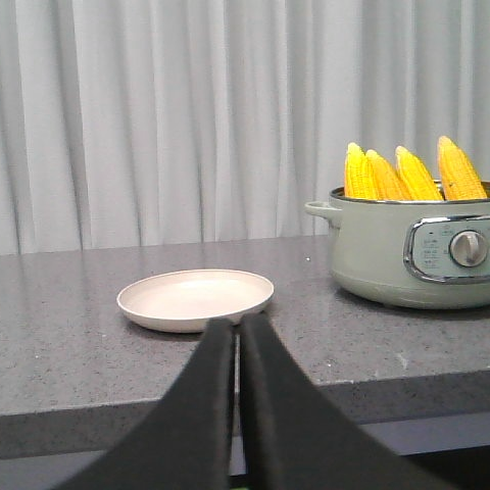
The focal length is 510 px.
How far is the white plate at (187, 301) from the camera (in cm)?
62.7
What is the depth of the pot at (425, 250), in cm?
58.6
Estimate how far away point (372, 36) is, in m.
1.038
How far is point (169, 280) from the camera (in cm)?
71.8
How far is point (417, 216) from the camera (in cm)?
56.5
